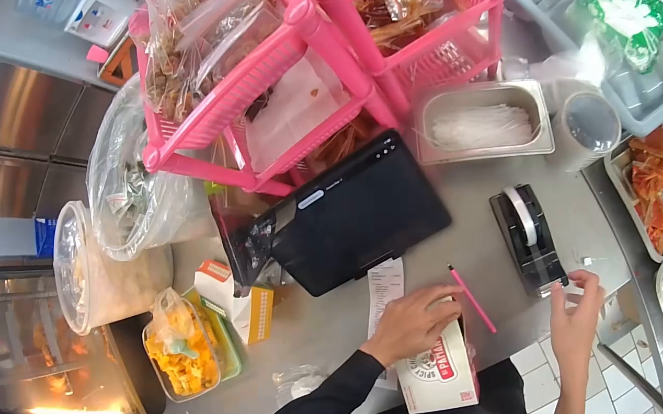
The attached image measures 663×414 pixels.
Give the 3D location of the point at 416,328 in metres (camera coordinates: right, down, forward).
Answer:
(0.106, 0.155, 0.380)

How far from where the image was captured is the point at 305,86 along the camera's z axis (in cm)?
41.4

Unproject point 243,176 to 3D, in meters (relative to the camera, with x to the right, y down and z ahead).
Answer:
(-0.102, -0.036, 0.364)

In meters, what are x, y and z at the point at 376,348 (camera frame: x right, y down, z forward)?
(0.056, 0.190, 0.402)

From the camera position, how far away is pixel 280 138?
1.403 feet

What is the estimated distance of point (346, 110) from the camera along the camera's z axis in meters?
0.343

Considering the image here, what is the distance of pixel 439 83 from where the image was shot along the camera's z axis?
47.8 cm

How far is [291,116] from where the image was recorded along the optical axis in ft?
1.389

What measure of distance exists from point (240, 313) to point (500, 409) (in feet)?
1.665

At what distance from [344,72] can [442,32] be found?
137 mm

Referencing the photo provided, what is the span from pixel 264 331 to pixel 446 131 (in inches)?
17.05

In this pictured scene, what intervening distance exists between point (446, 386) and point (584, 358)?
0.205 m

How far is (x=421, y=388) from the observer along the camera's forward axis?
15.79 inches

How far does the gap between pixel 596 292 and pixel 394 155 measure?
312 mm

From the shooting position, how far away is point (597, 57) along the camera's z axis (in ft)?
0.964

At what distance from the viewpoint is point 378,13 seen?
36.8 centimetres

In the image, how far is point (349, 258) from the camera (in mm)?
494
